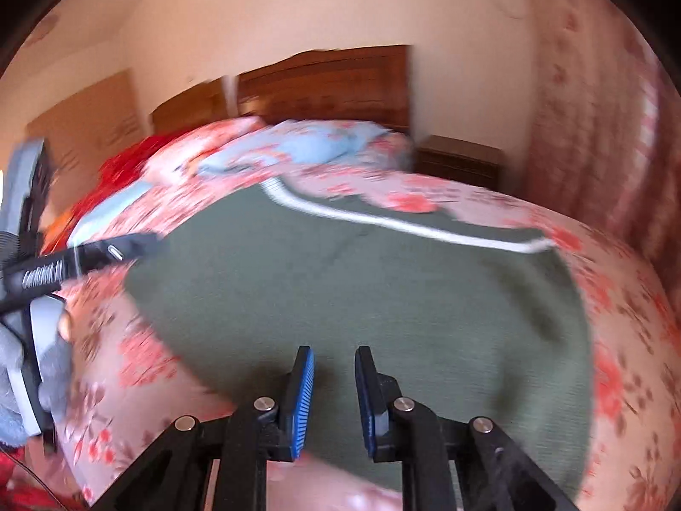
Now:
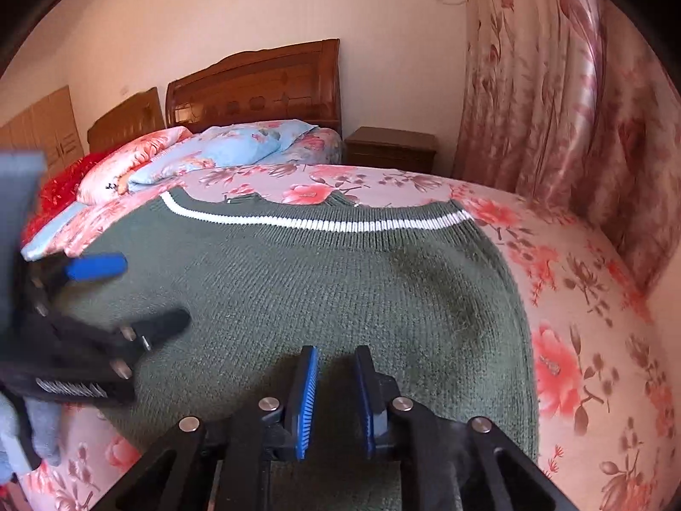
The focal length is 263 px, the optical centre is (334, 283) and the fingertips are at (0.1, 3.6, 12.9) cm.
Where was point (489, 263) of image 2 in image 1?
[566, 288]
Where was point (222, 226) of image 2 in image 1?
[328, 221]
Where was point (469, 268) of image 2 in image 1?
[548, 290]
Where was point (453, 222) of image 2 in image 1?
[541, 249]
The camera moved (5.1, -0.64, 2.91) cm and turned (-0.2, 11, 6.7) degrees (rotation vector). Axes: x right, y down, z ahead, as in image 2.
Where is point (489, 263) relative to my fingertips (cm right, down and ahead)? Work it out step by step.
Same point in image 1: (566, 288)
Lens distortion: too large to triangulate
Estimated depth ≈ 15.7 cm
Right of the camera ≈ 10.6 cm
Down from the camera ≈ -1.4 cm
Offset = (right, down, depth) - fingertips = (10.6, -1.4, 15.7) - (0.1, 3.6, 12.9) = (10.5, -5.0, 2.8) cm
Would the fingertips close on that exact spot? no
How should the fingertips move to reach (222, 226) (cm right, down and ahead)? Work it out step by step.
Same point in image 1: (328, 221)
Lens distortion: too large to triangulate
Estimated depth ≈ 23.2 cm
Right of the camera ≈ -10.9 cm
Down from the camera ≈ -5.5 cm
Offset = (right, down, depth) - fingertips = (-10.9, -5.5, 23.2) - (0.1, 3.6, 12.9) = (-11.0, -9.1, 10.3) cm
Would the fingertips close on that exact spot? no
